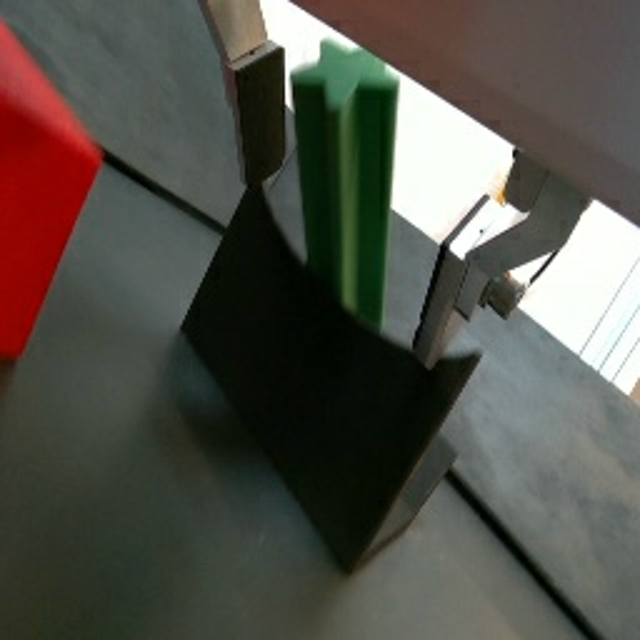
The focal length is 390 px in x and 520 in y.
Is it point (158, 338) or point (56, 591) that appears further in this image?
point (158, 338)

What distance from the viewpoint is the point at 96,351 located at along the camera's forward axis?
0.135 metres

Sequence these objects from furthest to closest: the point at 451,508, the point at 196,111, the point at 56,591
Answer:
the point at 196,111
the point at 451,508
the point at 56,591

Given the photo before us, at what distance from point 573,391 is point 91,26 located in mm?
514

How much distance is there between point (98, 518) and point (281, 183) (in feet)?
1.639

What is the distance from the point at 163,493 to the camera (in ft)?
0.358

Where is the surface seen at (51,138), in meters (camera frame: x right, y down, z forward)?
(-0.060, -0.032, 0.090)

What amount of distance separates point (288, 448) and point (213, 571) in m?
0.061

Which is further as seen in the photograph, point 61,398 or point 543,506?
point 543,506

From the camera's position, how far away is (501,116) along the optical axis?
67 millimetres

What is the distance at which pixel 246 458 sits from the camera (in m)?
0.151

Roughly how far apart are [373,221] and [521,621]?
193mm

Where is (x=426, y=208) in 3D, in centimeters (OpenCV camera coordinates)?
(17.8, -13.4, 61.1)

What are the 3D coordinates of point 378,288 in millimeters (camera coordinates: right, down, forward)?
(28, -11, 166)

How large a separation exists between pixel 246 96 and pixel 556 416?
1.207 ft

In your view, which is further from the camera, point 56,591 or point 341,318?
point 341,318

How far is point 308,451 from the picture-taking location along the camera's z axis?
15.5 centimetres

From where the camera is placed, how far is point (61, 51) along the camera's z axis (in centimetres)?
30.7

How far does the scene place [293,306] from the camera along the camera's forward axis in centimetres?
16.7

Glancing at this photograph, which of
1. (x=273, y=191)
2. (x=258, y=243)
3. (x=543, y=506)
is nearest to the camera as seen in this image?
(x=258, y=243)

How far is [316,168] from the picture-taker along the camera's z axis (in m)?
0.138

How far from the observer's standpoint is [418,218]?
61.2 centimetres

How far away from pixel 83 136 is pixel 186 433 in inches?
3.00
